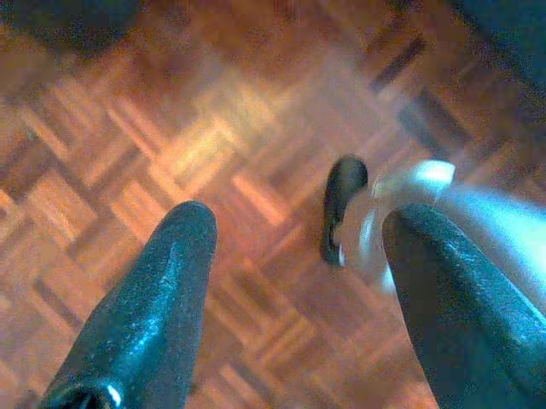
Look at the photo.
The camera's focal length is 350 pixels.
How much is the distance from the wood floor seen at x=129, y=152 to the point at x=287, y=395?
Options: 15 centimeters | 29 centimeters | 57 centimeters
57 centimeters
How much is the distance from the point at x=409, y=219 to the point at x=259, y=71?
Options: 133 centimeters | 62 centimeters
62 centimeters
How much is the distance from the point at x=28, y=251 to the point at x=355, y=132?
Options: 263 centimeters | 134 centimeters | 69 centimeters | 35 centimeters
69 centimeters
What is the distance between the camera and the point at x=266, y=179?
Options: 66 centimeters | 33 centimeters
66 centimeters
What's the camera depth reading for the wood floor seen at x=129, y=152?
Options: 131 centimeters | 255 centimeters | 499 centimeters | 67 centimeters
67 centimeters
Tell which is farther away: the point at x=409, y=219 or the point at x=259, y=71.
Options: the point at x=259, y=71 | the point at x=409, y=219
the point at x=259, y=71
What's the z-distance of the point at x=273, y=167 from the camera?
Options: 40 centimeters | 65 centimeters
65 centimeters
